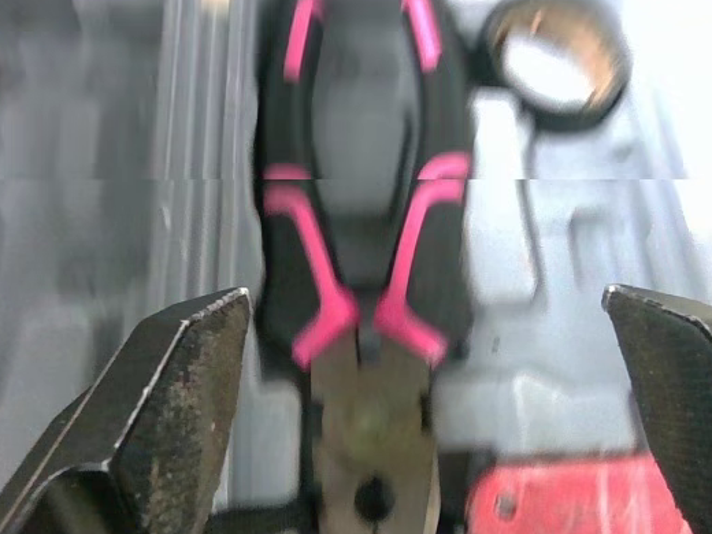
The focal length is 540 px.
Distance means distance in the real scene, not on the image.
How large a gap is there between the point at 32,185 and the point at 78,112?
2.4 cm

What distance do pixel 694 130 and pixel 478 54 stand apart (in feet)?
0.23

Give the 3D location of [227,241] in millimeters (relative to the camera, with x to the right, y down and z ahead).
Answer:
(-30, -6, 130)

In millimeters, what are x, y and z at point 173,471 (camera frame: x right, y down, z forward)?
(-22, 25, 65)

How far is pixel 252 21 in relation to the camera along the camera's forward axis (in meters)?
0.15

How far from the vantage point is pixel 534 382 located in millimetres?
124

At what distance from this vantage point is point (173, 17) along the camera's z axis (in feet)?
0.48

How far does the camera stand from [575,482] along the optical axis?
11.5 cm

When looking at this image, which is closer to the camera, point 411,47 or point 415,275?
point 415,275

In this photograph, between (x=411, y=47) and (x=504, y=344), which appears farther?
(x=411, y=47)

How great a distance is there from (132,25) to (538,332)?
137 mm

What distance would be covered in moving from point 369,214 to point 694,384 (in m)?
0.09

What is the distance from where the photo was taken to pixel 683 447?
0.07 metres

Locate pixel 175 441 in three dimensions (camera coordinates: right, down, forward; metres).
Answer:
(-0.022, 0.021, 0.067)

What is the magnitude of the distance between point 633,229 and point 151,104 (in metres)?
0.13

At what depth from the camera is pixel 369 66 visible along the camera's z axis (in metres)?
0.15

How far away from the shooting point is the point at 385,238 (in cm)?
13.7

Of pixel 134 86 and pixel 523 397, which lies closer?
pixel 523 397

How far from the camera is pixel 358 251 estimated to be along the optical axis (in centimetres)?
13.5

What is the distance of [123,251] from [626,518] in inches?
5.16

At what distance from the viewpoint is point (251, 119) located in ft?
0.47
